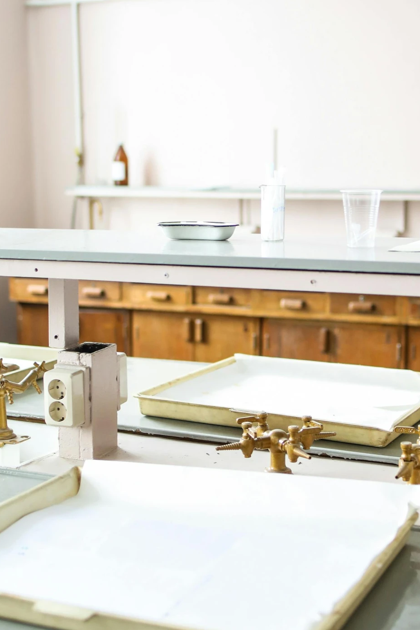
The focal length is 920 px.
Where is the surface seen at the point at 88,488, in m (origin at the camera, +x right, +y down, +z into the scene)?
(-0.17, 0.25, 1.32)

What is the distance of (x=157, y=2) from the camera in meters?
4.59

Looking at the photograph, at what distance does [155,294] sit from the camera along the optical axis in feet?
13.5

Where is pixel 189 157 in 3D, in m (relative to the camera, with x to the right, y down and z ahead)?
(-0.10, -0.79, 4.62)

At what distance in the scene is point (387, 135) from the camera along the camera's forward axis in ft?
13.9

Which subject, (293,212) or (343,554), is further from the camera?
(293,212)

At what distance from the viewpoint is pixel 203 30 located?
4507 mm

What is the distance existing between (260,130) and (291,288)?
3312mm

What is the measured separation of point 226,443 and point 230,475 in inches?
15.7

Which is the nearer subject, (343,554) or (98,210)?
(343,554)

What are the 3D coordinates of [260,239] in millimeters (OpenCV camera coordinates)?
(88, -132, 1603)

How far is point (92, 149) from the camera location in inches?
191

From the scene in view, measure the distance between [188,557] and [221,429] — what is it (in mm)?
720

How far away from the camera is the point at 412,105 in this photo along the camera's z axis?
13.7 ft

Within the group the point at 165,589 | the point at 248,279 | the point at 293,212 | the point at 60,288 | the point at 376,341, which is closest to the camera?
the point at 165,589

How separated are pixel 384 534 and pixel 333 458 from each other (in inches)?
19.7

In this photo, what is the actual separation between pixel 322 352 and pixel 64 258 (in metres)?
2.55

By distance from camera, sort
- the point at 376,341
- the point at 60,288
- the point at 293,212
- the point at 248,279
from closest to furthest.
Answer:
the point at 248,279 → the point at 60,288 → the point at 376,341 → the point at 293,212

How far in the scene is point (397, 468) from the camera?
1.59m

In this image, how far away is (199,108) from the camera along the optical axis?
15.0 feet

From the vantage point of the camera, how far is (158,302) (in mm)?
4121

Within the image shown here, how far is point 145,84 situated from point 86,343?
3.27m

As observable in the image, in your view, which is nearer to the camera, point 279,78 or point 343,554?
point 343,554
